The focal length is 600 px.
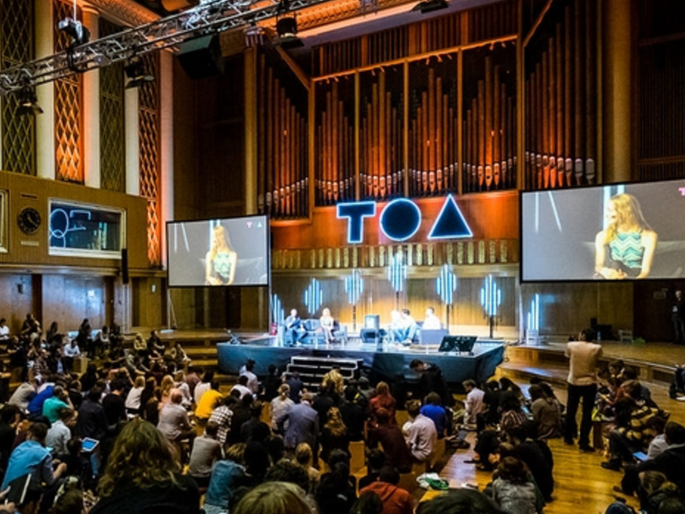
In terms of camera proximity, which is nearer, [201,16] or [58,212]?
[201,16]

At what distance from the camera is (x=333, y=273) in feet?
51.6

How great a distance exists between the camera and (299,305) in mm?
16230

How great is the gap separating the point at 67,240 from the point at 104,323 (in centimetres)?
241

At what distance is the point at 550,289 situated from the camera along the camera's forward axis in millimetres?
13993

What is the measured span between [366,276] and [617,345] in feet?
18.5

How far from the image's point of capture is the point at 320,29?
16051 mm

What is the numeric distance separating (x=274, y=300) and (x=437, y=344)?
16.2ft

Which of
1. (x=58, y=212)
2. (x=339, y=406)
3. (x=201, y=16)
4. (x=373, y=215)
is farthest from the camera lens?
(x=373, y=215)

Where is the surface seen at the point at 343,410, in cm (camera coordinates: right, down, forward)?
(-1, 146, 570)

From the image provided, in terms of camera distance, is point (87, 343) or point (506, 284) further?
point (506, 284)

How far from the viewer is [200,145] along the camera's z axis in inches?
708

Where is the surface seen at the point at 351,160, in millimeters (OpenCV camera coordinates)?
(129, -2508, 16261)

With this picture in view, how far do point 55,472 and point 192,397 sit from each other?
137 inches

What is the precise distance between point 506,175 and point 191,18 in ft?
30.1

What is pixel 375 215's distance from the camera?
15.7 m

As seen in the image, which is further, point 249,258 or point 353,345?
point 249,258

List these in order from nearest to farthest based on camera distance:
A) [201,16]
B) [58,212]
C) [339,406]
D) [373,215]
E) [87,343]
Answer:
[339,406], [201,16], [87,343], [58,212], [373,215]

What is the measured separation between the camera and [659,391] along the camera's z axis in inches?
362

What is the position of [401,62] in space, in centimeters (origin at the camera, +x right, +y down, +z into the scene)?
(137, -486, 1596)

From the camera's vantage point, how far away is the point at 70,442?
4.25 m

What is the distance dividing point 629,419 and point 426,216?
961 cm

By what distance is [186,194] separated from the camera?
17.4 m
